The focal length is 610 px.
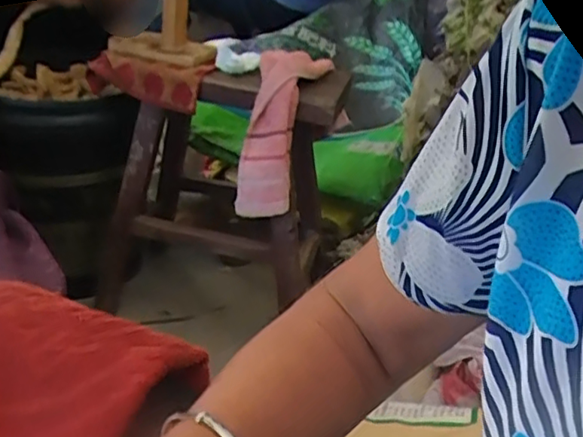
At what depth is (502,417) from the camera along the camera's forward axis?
0.260 meters

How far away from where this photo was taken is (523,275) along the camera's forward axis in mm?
251

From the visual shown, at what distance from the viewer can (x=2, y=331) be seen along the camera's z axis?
355 millimetres

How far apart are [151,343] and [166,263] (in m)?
0.814

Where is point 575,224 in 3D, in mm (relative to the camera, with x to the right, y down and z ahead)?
(110, 2, 233)

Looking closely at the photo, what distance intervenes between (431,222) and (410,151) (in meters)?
0.870

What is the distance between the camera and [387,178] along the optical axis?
115.8 cm

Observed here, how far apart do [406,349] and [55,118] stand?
680 millimetres

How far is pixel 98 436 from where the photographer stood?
346 mm

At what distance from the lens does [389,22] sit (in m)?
1.486

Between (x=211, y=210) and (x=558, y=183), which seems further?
(x=211, y=210)

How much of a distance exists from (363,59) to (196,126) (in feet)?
1.561

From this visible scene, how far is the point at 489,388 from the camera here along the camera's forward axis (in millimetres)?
269

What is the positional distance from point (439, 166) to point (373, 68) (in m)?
1.141

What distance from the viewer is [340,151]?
1.178m

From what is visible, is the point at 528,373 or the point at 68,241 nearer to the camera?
the point at 528,373

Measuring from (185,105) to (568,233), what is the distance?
70.4 cm

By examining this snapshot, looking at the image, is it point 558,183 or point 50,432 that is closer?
point 558,183

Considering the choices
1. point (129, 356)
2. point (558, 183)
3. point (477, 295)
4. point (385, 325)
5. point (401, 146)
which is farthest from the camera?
point (401, 146)

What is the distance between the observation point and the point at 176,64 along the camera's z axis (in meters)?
0.866

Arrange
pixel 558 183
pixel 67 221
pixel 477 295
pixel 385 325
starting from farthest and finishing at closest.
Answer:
1. pixel 67 221
2. pixel 385 325
3. pixel 477 295
4. pixel 558 183

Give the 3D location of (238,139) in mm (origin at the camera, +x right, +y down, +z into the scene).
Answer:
(-102, -151, 1165)

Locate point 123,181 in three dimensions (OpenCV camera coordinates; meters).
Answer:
(-0.258, -0.056, 0.929)
